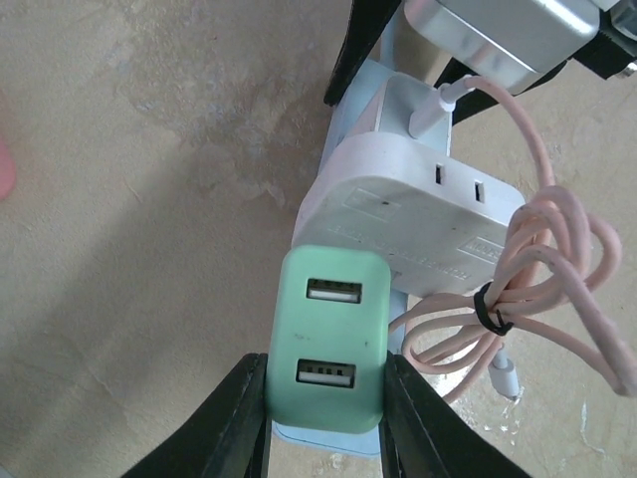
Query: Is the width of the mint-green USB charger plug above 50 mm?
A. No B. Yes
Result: A. No
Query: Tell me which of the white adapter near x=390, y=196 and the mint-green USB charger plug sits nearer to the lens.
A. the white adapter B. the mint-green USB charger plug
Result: B. the mint-green USB charger plug
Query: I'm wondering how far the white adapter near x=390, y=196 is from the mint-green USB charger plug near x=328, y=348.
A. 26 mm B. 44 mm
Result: B. 44 mm
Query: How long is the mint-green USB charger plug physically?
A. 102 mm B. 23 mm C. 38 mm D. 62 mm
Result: C. 38 mm
